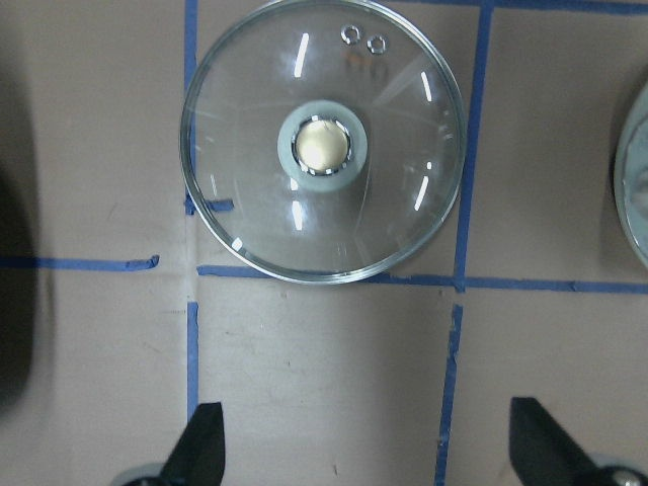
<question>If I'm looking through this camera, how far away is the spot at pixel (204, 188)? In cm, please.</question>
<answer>Estimated at 40.8 centimetres.</answer>
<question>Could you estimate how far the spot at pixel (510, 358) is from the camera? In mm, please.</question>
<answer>The camera is 436 millimetres from the spot at pixel (510, 358).</answer>
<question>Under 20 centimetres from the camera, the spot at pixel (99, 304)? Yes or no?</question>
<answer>No.</answer>
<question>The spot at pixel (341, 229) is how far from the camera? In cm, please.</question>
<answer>The camera is 41.4 centimetres from the spot at pixel (341, 229).</answer>
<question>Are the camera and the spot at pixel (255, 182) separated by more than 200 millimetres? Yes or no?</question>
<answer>Yes.</answer>
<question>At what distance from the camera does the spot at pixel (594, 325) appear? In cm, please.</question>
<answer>The camera is 43.0 centimetres from the spot at pixel (594, 325).</answer>
